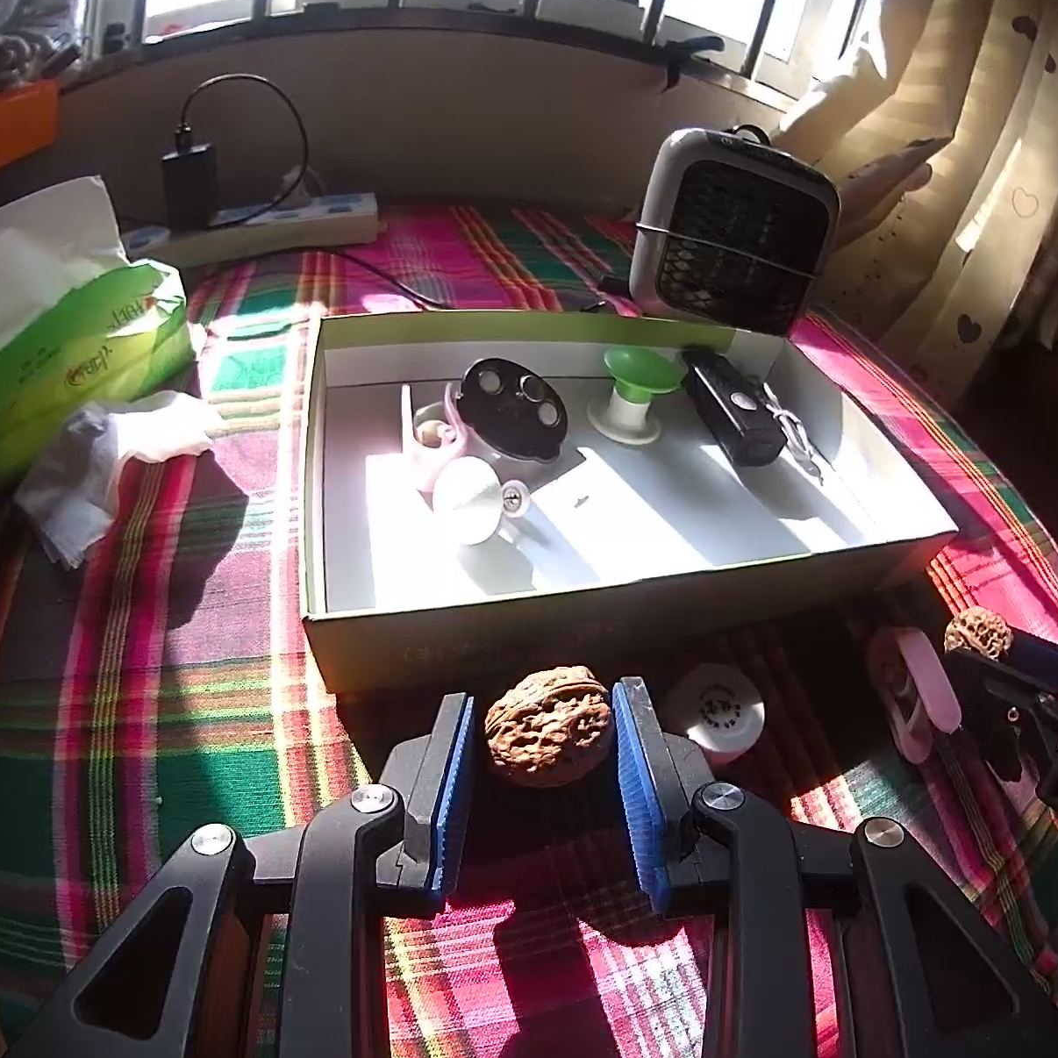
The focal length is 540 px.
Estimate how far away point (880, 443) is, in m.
0.21
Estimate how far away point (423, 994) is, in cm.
9.1
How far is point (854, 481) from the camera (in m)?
0.23
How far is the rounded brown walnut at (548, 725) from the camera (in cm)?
11.7
